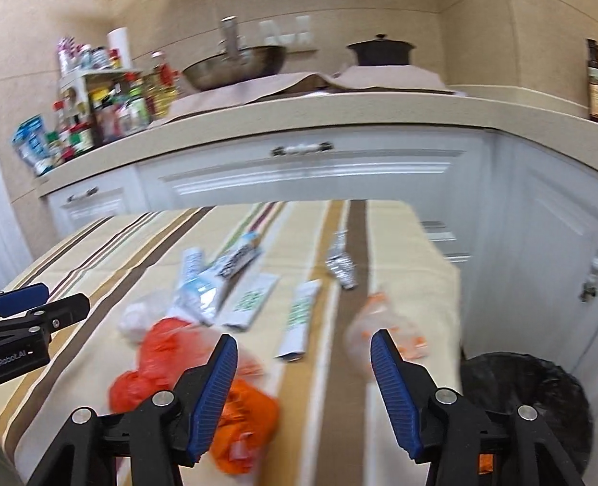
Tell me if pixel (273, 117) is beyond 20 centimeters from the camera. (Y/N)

Y.

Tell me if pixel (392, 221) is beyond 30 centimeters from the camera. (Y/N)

Y.

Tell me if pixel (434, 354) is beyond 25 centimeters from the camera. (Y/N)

N.

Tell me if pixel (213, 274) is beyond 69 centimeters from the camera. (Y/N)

N.

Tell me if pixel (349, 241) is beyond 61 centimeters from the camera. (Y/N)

N.

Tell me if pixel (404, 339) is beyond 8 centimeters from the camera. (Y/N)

Y.

